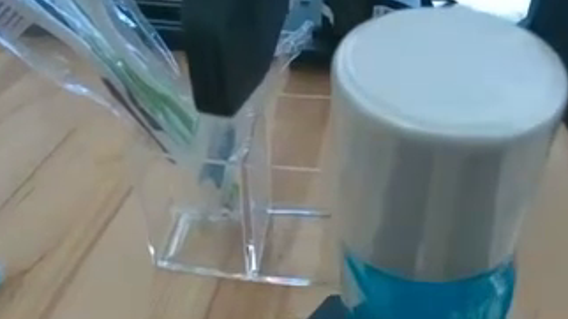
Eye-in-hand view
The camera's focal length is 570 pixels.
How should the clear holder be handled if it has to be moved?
Gently, keeping it upright.
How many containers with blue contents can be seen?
There is one container with blue contents.
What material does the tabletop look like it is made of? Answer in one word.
Wood
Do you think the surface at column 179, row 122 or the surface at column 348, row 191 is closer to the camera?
The surface at column 348, row 191.
